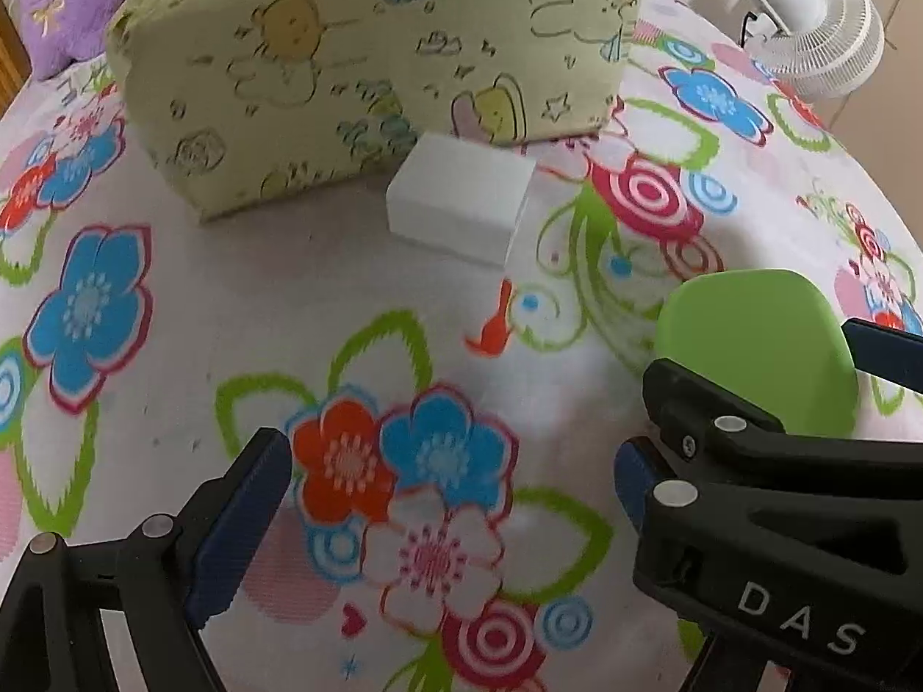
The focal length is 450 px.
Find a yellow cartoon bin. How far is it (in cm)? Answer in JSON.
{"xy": [291, 51], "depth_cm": 11.9}
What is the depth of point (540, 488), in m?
0.13
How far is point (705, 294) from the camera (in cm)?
13.3
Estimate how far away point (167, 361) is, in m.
0.14
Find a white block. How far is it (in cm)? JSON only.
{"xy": [454, 196], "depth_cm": 14.9}
